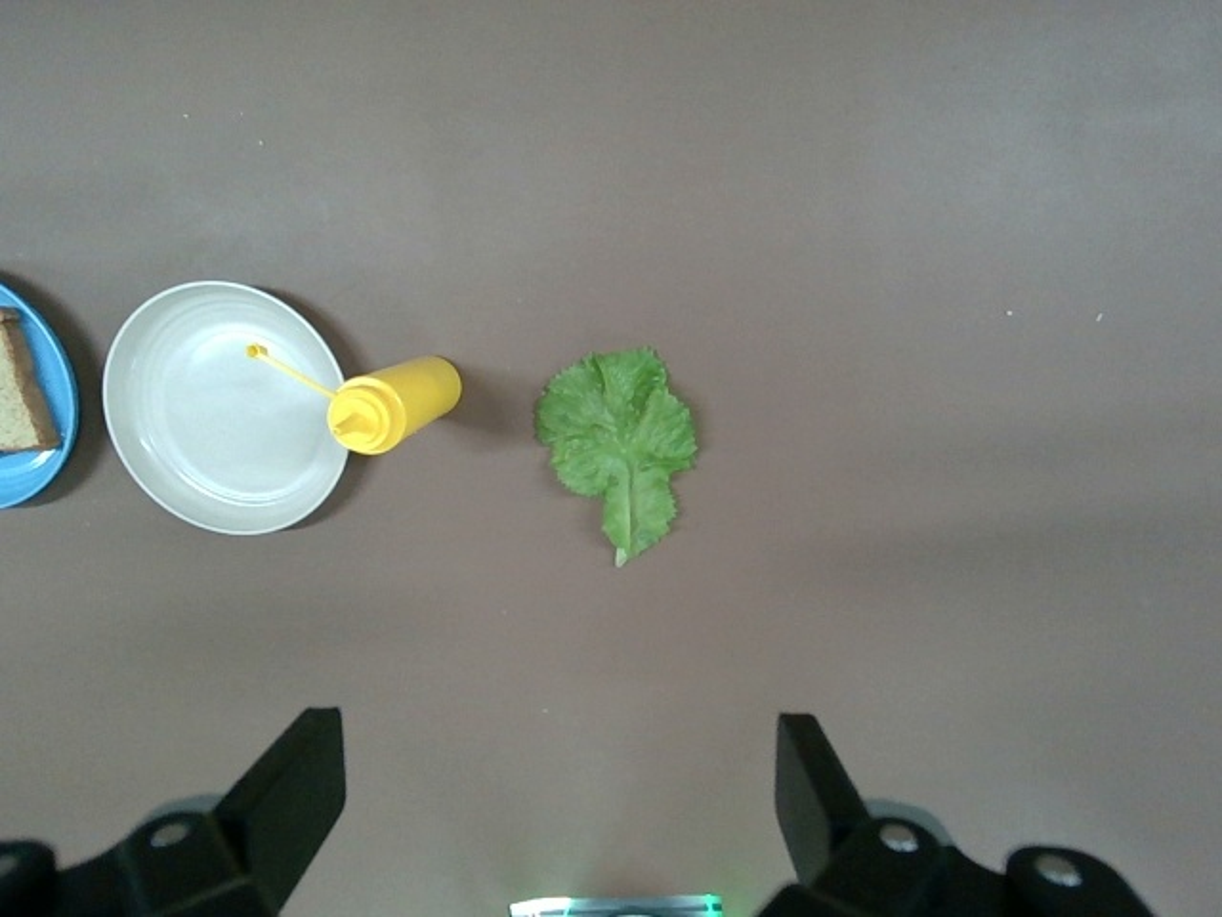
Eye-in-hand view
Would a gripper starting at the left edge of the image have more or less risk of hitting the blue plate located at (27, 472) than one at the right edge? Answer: more
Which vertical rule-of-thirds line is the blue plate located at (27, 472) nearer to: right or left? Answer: left
